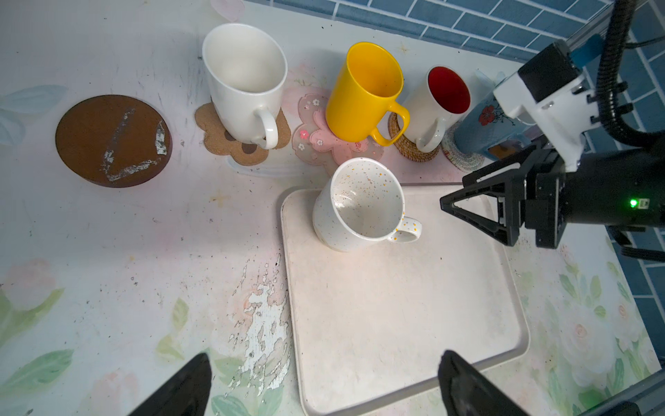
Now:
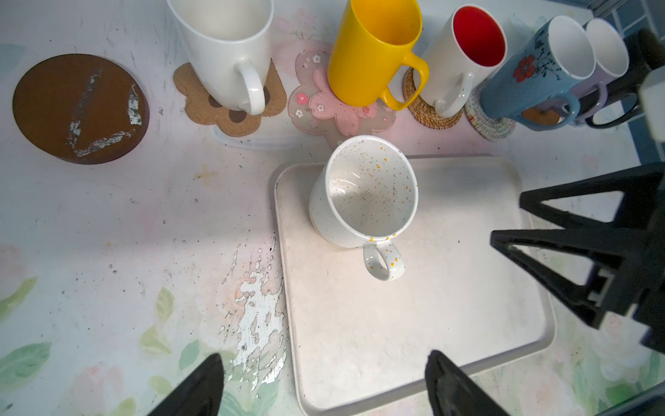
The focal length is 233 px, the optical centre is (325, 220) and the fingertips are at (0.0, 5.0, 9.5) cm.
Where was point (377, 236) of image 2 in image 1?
[374, 237]
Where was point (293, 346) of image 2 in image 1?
[297, 353]
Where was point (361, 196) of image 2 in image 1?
[358, 209]
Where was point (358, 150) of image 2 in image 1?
[356, 169]
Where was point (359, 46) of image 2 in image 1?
[352, 95]
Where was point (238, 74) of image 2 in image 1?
[256, 117]
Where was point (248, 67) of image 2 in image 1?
[265, 112]
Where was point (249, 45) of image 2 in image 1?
[268, 95]
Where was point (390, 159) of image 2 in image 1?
[382, 177]
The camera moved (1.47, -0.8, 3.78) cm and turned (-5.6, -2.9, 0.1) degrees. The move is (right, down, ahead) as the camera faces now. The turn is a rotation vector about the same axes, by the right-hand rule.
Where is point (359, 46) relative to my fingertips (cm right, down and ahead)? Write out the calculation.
Same point in image 1: (352, 95)
Lens distortion: small, but non-square pixels can throw off triangulation
Depth ≈ 24.4 cm
Right of the camera ≈ 3.5 cm
Down from the camera ≈ -17.1 cm
Offset = (right, down, depth) − fingertips = (3.5, -17.1, 24.4) − (0.0, 5.0, 9.5) = (3.5, -22.1, 14.9) cm
Would the fingertips close on that exact spot? no
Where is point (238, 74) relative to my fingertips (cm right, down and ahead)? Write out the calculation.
Same point in image 1: (256, 117)
Lens distortion: small
Corrected for the turn = (256, 117) rotated by (5.6, 2.9, -0.1) degrees = (265, 90)
Parallax in x = 265 − 238 = 27 px
Pixels from centre = 265 − 325 = -60 px
Depth = (focal length × move right − pixels from centre × move ahead) / parallax = (233 × 1.47 − (-60) × 3.78) / 27 = (342.51 − (-226.8)) / 27 = 569.31 / 27 = 21.1 cm
Right of the camera ≈ -7.9 cm
Down from the camera ≈ -12.4 cm
Offset = (right, down, depth) − fingertips = (-7.9, -12.4, 21.1) − (0.0, 5.0, 9.5) = (-7.9, -17.4, 11.6) cm
Would the fingertips close on that exact spot? no
